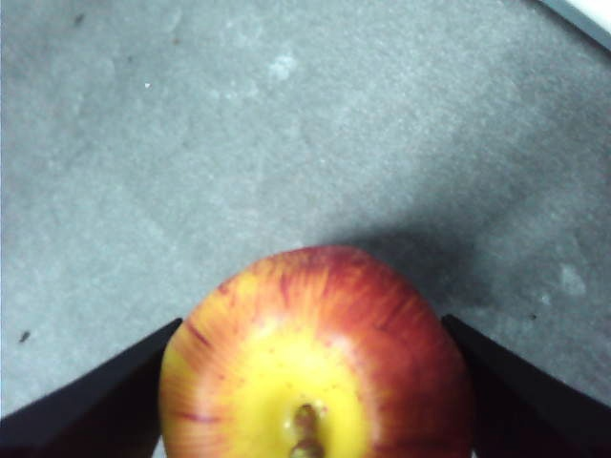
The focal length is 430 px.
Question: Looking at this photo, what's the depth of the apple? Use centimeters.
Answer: Approx. 7.9 cm

